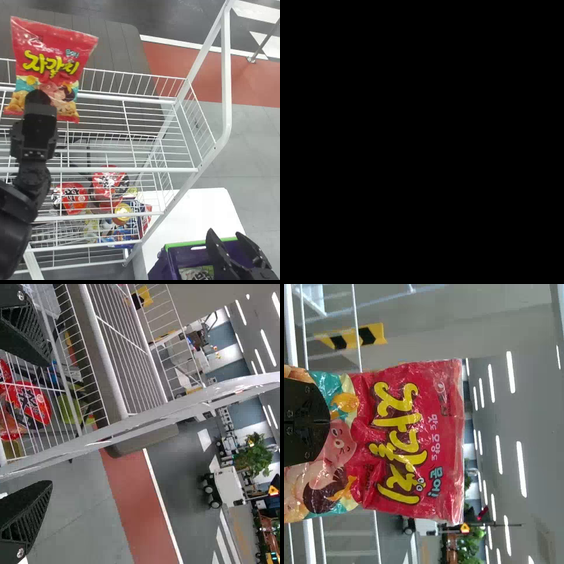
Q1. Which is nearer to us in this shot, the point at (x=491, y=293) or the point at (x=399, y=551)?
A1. point at (x=491, y=293)

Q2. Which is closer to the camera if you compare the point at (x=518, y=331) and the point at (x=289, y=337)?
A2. point at (x=289, y=337)

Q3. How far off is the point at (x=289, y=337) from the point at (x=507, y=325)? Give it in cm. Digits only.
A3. 141

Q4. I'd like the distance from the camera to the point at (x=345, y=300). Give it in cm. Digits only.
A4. 137

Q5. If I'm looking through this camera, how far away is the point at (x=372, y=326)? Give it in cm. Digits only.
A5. 134

